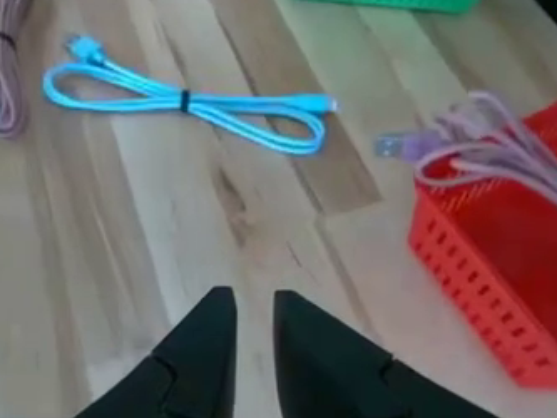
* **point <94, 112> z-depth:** 32 cm
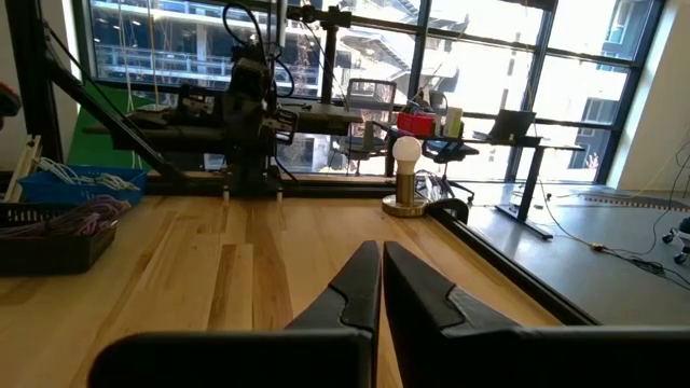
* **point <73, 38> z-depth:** 284 cm
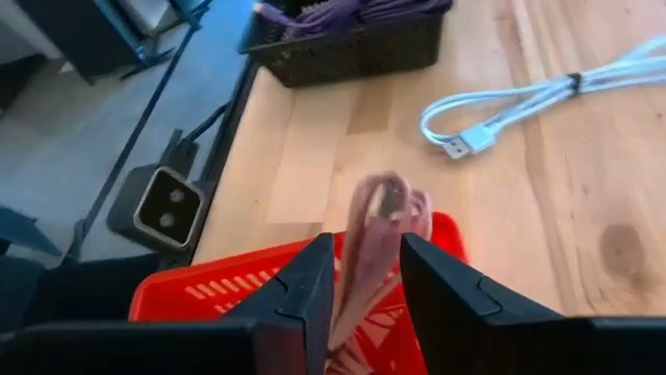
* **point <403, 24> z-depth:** 23 cm
